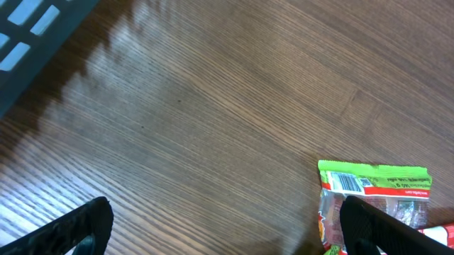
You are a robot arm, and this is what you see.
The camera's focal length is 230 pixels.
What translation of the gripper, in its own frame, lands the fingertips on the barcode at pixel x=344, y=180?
It's 5.1 in to the right, 3.6 in down and 5.2 in forward in the gripper's frame.
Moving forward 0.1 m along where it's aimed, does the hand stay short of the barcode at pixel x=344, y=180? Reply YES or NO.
YES
